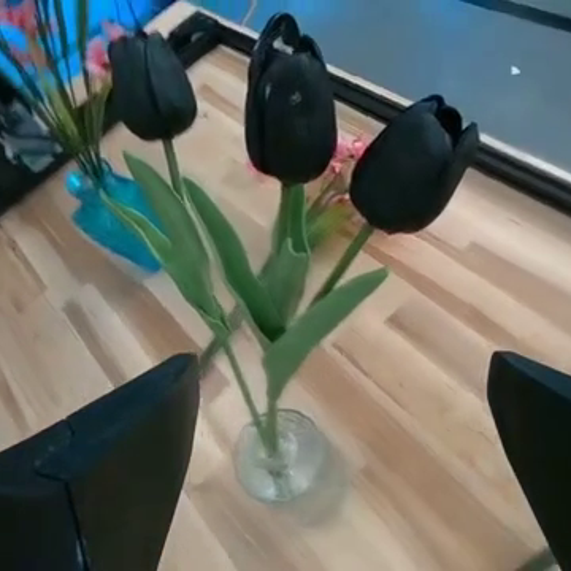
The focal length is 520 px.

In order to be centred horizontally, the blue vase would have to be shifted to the right.
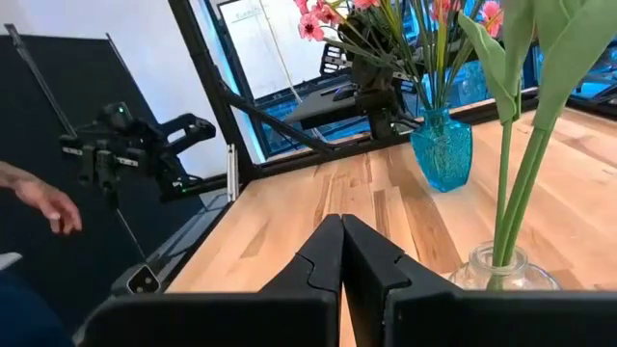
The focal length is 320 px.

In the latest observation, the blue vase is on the right.
